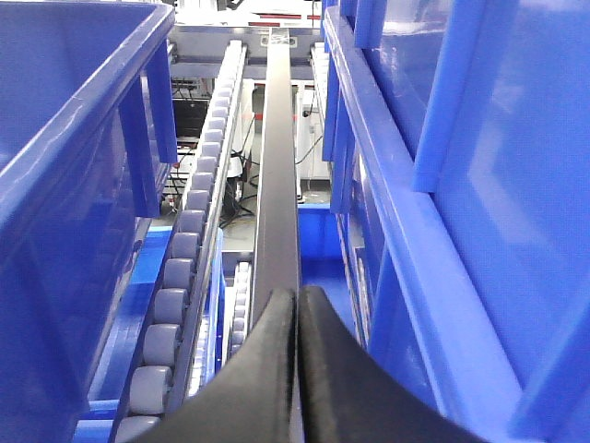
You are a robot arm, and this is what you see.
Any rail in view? Yes
